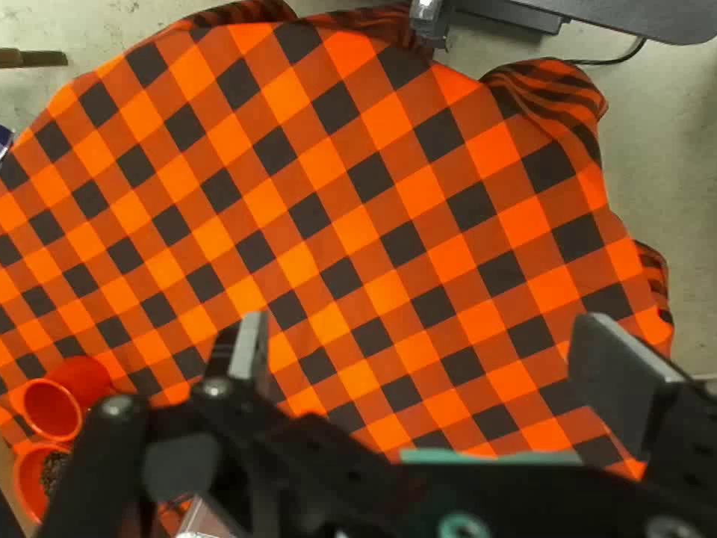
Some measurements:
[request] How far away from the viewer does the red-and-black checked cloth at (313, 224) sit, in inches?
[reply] about 24.2 inches
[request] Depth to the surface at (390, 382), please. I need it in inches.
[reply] about 26.2 inches
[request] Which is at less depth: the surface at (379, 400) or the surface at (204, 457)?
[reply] the surface at (204, 457)
